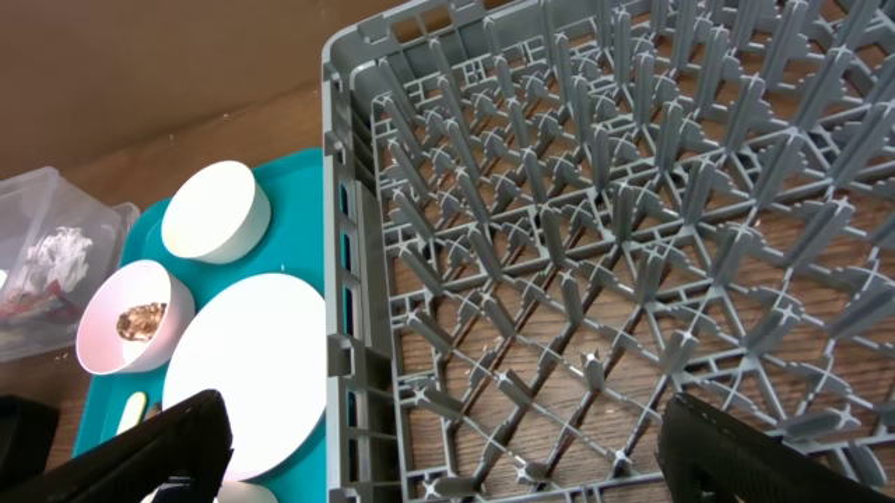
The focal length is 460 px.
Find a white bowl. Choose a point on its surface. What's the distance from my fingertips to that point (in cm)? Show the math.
Where the fingertips would meet: pixel (442, 415), depth ≈ 9.5 cm
White bowl: pixel (216, 221), depth ≈ 51.9 cm
Ahead = object depth − fingertip depth = 51.9 − 9.5 = 42.4 cm
Right of the fingertips ≈ -26.1 cm
Down from the fingertips ≈ -6.7 cm
Straight-line distance = √(ahead² + right² + down²) = √(42.4² + (-26.1)² + (-6.7)²) = 50.2 cm
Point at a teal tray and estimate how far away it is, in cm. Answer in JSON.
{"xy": [287, 252], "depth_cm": 48.8}
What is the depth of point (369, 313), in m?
0.363
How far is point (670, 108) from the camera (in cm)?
31.9
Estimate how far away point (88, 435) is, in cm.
45.6
